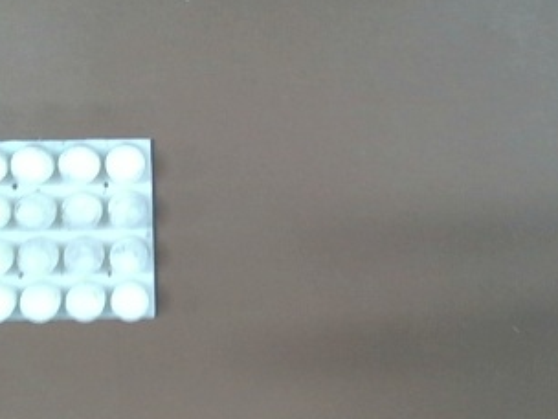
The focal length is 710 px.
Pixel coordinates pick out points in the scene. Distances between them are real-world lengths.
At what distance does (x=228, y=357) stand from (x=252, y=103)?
0.608 feet

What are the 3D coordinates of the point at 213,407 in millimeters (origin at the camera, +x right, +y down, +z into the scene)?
(-49, 149, 527)

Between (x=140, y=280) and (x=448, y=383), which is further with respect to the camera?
(x=448, y=383)

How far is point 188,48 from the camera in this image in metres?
0.491

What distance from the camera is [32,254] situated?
1.572ft

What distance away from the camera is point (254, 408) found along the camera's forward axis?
1.742 ft

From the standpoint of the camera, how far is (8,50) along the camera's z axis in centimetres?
47.5

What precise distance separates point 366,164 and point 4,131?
25.5 cm

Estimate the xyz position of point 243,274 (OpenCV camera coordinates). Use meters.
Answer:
(-0.027, 0.048, 0.517)

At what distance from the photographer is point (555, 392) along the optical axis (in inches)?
22.03

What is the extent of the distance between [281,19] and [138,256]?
0.623 feet

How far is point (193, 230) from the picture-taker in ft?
1.668

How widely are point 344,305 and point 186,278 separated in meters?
0.118

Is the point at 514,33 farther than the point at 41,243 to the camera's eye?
Yes

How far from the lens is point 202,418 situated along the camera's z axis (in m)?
0.527

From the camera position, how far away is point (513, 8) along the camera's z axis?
1.695ft

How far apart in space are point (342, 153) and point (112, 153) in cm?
16.1

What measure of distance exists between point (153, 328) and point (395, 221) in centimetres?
19.3

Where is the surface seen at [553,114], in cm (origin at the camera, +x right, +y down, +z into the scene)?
(19.3, -6.6, 53.0)

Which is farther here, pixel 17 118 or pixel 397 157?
pixel 397 157

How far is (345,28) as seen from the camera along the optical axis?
0.503 m
